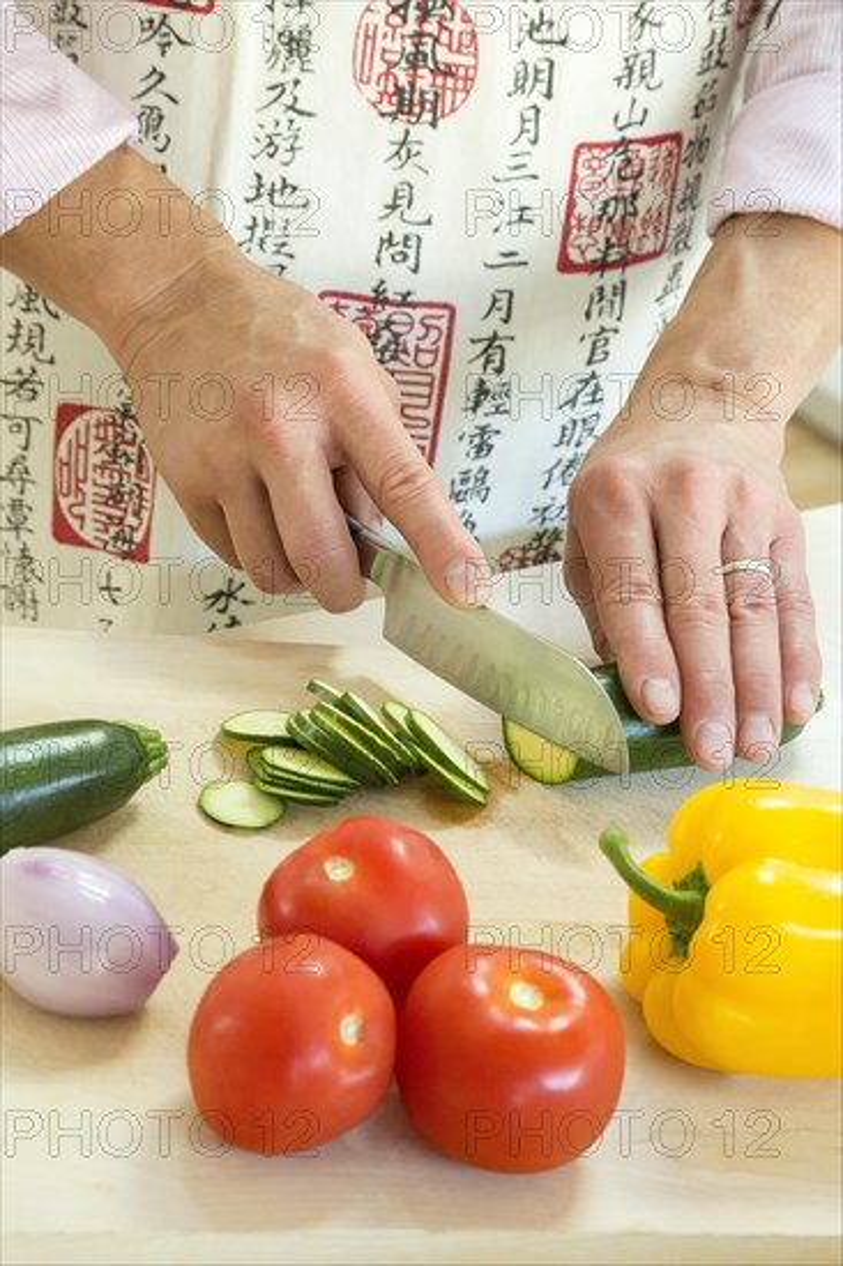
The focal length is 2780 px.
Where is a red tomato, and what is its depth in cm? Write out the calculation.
Pixel: (510, 1057)
Edges: (415, 981), (602, 1131)
Apparent span = √((602 - 415)² + (1131 - 981)²) = 240 px
True span ≈ 7.3 cm
Distance from the camera = focal length × true span / apparent span = 2780 × 7.3 / 240 = 84.6 cm
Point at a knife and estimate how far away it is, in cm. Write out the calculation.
Pixel: (494, 659)
Edges: (346, 516), (627, 756)
Apparent span = √((627 - 346)² + (756 - 516)²) = 370 px
True span ≈ 13.3 cm
Distance from the camera = focal length × true span / apparent span = 2780 × 13.3 / 370 = 99.9 cm
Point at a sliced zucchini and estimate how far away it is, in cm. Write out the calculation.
Pixel: (639, 740)
Edges: (507, 751), (821, 707)
Apparent span = √((821 - 507)² + (751 - 707)²) = 317 px
True span ≈ 11.5 cm
Distance from the camera = focal length × true span / apparent span = 2780 × 11.5 / 317 = 100.9 cm
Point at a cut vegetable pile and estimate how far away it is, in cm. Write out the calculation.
Pixel: (335, 756)
Edges: (203, 788), (459, 744)
Apparent span = √((459 - 203)² + (788 - 744)²) = 260 px
True span ≈ 9.4 cm
Distance from the camera = focal length × true span / apparent span = 2780 × 9.4 / 260 = 100.5 cm
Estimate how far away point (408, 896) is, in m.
0.886
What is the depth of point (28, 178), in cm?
103.7
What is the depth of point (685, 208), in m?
1.198
